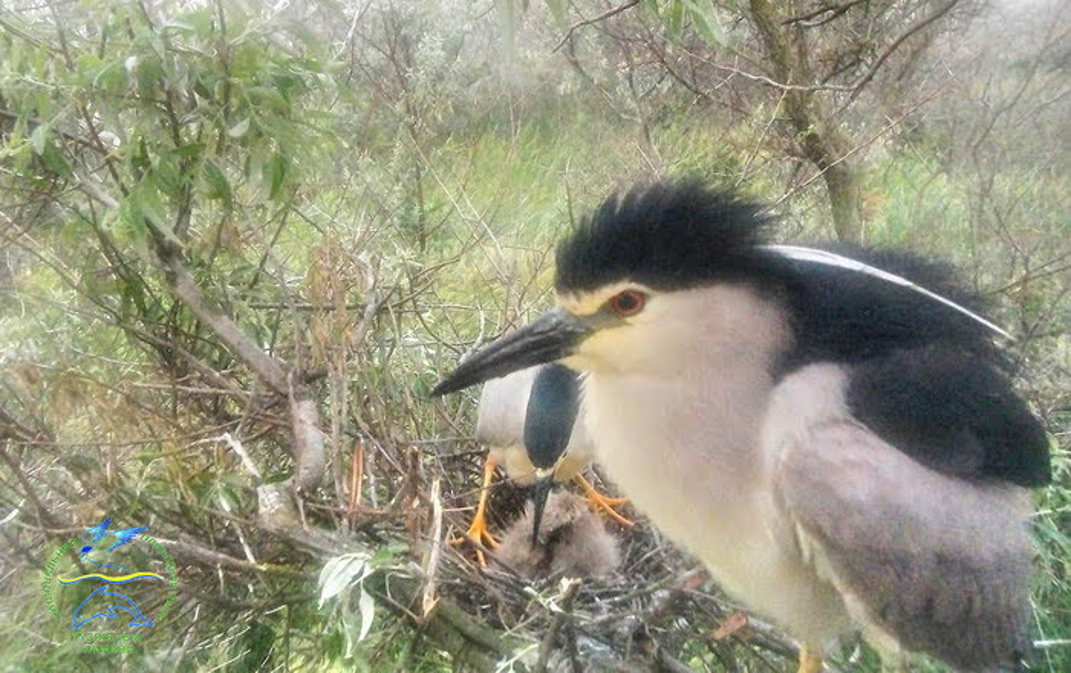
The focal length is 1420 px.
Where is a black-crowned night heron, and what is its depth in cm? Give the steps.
Position in the image: (534, 441)
Edges: (533, 534), (539, 366)
Span in pixels = √((539 − 533)² + (534 − 366)²) = 168 px
True span ≈ 16.0 cm
Depth = focal length × true span / span in pixels = 1420 × 16.0 / 168 = 135.2 cm
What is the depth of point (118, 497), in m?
1.02
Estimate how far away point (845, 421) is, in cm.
87.2
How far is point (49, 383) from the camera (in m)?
1.09
